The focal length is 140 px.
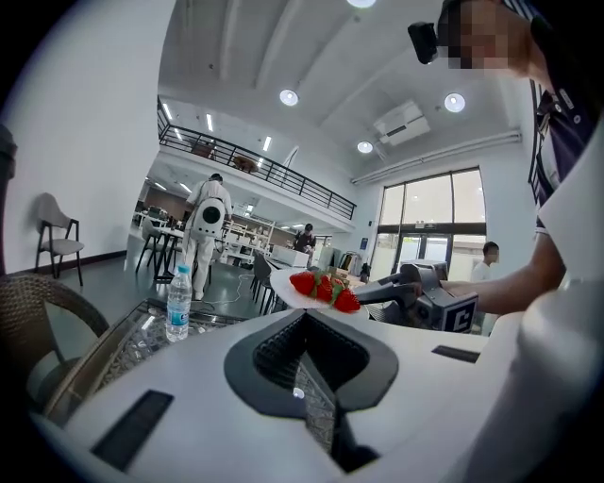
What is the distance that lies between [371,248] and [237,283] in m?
4.229

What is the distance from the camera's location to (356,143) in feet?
14.959

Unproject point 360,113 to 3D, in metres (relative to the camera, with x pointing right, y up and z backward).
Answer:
(1.778, 3.905, -3.330)

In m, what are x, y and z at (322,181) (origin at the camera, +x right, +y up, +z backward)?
(0.758, 2.325, -5.331)

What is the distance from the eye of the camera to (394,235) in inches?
165.17

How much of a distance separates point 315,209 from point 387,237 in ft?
8.630

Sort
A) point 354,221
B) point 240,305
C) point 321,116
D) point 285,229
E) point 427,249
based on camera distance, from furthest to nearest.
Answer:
point 285,229, point 354,221, point 321,116, point 427,249, point 240,305

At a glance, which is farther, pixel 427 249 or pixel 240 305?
pixel 427 249

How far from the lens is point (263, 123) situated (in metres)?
3.991

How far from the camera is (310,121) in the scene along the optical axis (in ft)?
13.781

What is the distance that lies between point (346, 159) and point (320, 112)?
2129 mm

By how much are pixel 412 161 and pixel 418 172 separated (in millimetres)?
379

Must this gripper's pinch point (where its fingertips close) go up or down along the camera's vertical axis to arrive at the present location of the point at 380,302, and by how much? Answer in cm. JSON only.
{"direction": "down", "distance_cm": 4.0}

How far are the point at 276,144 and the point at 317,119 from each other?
1.956 meters

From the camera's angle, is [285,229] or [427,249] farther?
[285,229]

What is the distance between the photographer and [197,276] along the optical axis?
61.83 inches

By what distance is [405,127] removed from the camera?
7.928 feet

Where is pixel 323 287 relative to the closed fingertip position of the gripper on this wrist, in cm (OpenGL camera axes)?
(2.0, -1.0, -7.8)

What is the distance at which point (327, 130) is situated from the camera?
4.360 metres

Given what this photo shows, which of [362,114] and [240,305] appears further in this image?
[362,114]

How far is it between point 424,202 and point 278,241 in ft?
19.805

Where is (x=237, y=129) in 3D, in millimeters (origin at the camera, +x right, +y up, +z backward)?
(-2684, 4556, -4666)

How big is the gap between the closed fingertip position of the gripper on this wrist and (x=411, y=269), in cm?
17.6

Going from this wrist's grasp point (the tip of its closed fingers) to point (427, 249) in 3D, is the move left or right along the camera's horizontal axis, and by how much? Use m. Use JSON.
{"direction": "right", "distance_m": 3.406}

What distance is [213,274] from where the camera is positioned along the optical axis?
2.668m

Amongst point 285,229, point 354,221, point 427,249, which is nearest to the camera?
point 427,249

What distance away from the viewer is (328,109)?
3.597m
